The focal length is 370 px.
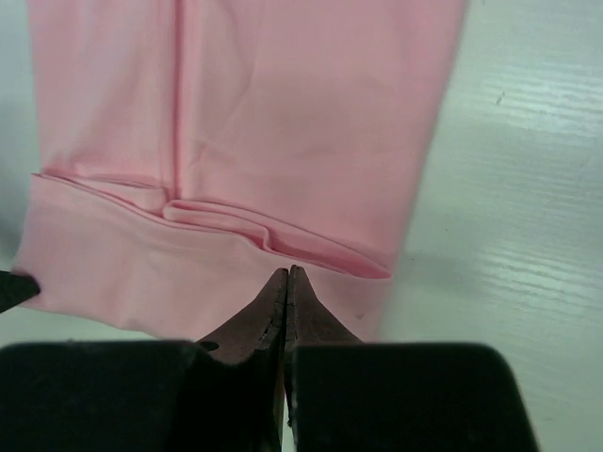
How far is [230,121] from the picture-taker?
0.188m

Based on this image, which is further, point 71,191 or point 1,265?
point 1,265

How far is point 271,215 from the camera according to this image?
0.195 m

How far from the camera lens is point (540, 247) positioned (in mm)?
163

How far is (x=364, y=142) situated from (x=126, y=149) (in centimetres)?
13.5

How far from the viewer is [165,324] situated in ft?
0.735

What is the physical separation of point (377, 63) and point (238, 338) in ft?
0.439

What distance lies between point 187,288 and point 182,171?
6.7 cm

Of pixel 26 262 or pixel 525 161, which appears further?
pixel 26 262

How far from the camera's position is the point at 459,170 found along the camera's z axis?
166 mm

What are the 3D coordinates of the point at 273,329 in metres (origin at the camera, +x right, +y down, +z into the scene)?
(-0.007, 0.023, 0.087)

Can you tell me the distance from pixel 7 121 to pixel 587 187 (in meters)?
0.328

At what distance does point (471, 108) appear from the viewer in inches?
6.22

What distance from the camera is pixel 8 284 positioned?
0.220 metres

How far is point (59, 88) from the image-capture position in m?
0.214

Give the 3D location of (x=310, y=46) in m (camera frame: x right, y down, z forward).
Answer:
(0.003, -0.082, 0.167)
